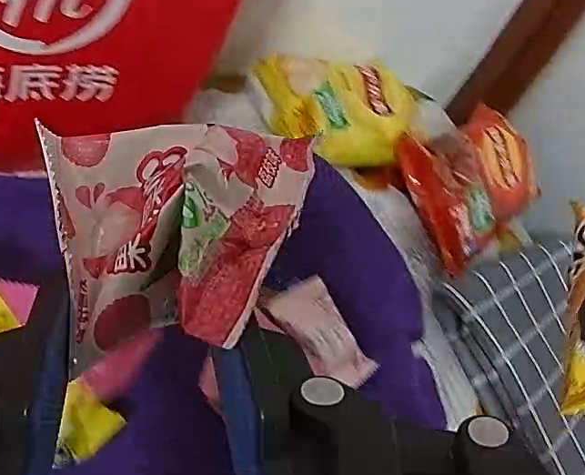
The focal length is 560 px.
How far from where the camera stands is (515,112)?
2.319 feet

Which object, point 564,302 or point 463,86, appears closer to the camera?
point 564,302

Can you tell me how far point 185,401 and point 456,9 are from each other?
19.81 inches

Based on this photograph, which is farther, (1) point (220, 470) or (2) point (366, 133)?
(2) point (366, 133)

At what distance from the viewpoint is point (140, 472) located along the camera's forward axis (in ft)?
0.882

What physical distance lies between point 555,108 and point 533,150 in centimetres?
6.4

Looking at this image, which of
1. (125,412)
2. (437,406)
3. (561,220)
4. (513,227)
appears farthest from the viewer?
(561,220)

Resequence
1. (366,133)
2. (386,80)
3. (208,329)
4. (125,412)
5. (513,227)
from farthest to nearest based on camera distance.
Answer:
(513,227) → (386,80) → (366,133) → (125,412) → (208,329)

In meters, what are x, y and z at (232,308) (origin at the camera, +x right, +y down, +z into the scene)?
(-0.011, 0.013, 0.101)

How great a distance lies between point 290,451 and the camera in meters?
0.080

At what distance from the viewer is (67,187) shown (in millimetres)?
109

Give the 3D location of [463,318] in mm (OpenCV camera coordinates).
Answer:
(133, 64, 415)

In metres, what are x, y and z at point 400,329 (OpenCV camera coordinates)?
(0.071, 0.060, 0.355)

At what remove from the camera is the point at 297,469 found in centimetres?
7.8

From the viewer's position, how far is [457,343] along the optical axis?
1.388 ft

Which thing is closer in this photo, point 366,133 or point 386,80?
point 366,133

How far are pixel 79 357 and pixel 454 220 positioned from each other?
40.1 cm

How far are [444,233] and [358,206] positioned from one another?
106 mm

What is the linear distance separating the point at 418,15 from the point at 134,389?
470 mm

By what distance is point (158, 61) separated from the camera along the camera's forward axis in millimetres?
303

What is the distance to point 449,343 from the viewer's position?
427 millimetres

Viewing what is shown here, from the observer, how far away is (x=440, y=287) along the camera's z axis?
432mm

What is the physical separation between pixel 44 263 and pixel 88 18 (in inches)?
5.70
